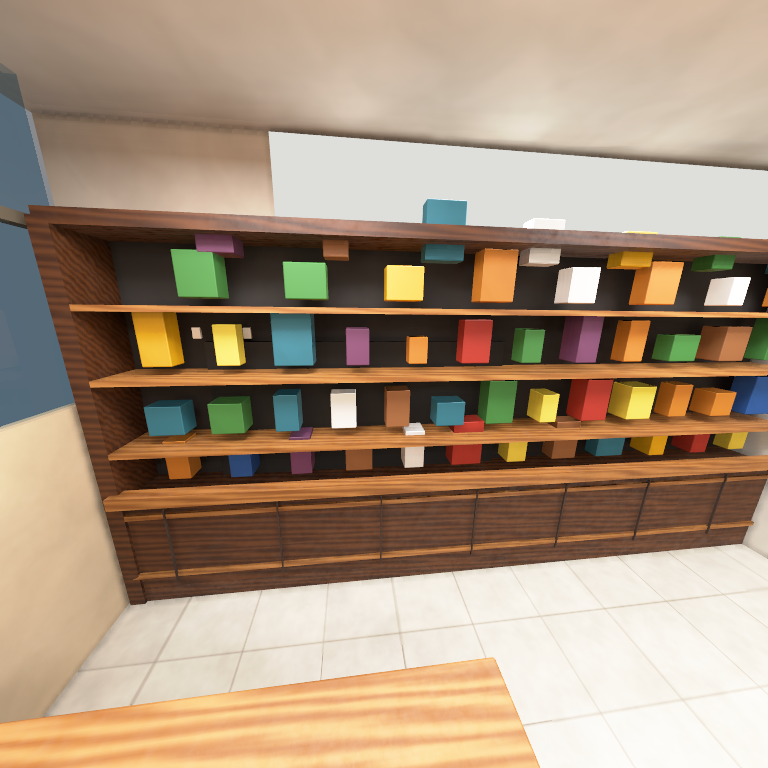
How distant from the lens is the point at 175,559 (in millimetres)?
1996

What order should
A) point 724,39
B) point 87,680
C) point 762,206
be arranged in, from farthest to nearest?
point 762,206 > point 87,680 > point 724,39

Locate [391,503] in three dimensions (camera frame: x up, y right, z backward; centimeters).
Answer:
(-87.6, 5.5, -206.1)

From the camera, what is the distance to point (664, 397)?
2319 mm

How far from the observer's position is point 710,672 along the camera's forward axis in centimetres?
167.6

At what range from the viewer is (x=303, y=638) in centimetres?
182.9

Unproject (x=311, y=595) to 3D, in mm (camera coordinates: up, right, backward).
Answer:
(-1584, -543, -2107)

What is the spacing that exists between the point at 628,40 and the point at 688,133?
113.4cm

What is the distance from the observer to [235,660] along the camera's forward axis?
1.710m

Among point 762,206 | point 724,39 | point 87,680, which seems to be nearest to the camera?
point 724,39

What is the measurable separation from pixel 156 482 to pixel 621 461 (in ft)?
12.399

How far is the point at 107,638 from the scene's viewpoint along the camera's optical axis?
71.57 inches

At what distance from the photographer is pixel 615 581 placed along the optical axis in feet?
7.354

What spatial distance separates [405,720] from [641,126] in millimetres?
3214

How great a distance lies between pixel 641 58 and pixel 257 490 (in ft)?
10.099

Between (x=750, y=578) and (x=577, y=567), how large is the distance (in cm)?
134.7

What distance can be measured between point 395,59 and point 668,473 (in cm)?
326.3

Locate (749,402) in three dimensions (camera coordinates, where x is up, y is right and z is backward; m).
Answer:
(-0.154, 3.043, -2.342)

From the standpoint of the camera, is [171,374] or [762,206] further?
[762,206]

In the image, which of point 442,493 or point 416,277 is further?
point 442,493

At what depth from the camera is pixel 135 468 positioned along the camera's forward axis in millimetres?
1962

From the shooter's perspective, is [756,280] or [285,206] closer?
[285,206]

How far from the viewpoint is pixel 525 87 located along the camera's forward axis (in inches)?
58.55
